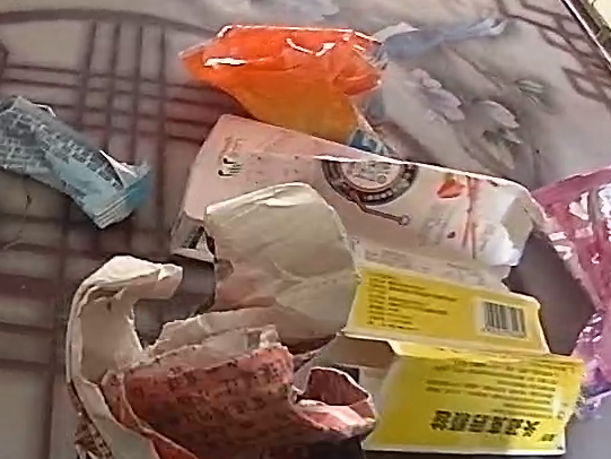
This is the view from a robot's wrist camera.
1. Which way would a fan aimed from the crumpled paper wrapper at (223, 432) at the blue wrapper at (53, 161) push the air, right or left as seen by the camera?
left
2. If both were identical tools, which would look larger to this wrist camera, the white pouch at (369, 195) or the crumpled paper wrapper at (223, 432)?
the crumpled paper wrapper
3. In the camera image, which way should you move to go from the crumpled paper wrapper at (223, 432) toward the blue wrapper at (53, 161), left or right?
left
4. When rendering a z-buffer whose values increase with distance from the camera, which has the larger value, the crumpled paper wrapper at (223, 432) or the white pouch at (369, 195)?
the white pouch
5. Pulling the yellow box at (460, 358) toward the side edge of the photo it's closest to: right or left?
right
